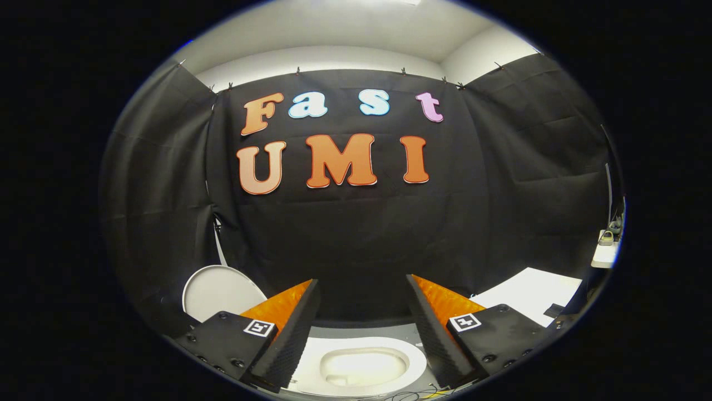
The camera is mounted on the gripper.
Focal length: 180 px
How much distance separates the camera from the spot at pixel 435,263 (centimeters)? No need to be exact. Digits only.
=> 114
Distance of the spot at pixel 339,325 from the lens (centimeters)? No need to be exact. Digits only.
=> 117
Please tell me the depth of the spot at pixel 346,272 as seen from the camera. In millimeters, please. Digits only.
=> 1079
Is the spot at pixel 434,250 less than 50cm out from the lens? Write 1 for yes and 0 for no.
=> 0
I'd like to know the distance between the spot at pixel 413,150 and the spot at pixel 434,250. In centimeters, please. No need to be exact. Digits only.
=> 78
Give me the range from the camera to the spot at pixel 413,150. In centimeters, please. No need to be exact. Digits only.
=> 109
